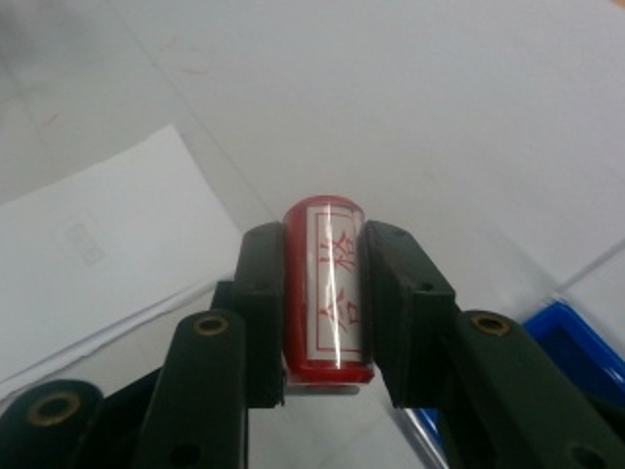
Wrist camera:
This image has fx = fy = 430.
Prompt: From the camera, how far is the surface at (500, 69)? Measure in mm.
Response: around 285 millimeters

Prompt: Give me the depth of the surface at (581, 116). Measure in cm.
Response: around 26 centimeters

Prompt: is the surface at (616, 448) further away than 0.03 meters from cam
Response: yes

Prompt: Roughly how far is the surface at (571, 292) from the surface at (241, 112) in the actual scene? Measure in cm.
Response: around 21 centimeters

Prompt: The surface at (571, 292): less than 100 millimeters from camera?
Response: no

